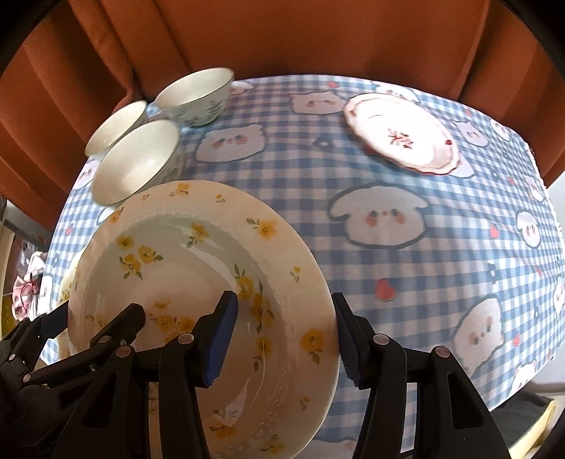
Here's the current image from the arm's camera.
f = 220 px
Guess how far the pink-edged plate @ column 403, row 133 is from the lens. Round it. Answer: 0.26 m
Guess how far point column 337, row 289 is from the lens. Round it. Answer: 0.19 m
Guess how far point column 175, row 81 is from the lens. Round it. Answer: 0.33 m
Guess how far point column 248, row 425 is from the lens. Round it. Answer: 0.08 m
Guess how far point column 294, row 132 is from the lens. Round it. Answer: 0.27 m
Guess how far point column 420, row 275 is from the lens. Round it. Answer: 0.19 m
